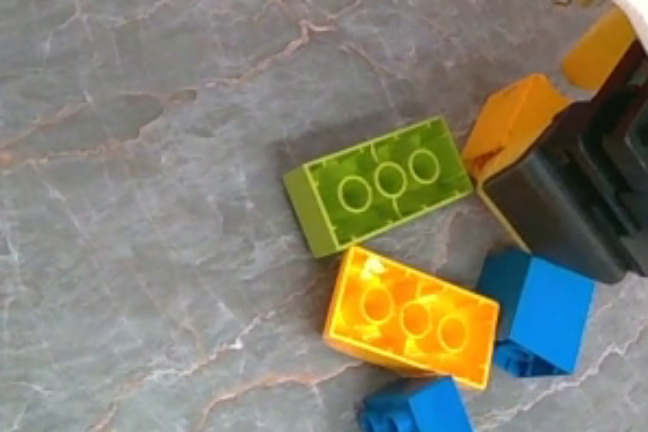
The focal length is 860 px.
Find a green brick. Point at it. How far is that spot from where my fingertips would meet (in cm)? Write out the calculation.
Where the fingertips would meet: pixel (405, 422), depth ≈ 9.4 cm
Green brick: pixel (358, 190), depth ≈ 30.6 cm
Ahead = object depth − fingertip depth = 30.6 − 9.4 = 21.2 cm
Right of the fingertips ≈ -1.4 cm
Down from the fingertips ≈ -0.4 cm
Distance = √(ahead² + right² + down²) = √(21.2² + (-1.4)² + (-0.4)²) = 21.2 cm
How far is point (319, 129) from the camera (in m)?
0.33
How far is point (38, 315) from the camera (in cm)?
25.7
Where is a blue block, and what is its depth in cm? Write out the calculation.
Pixel: (544, 297)
Edges: (514, 373), (542, 261)
Span in pixels = √((542 − 514)² + (373 − 261)²) = 115 px
True span ≈ 4.5 cm
Depth = focal length × true span / span in pixels = 860 × 4.5 / 115 = 33.7 cm
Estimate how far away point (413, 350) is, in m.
0.30
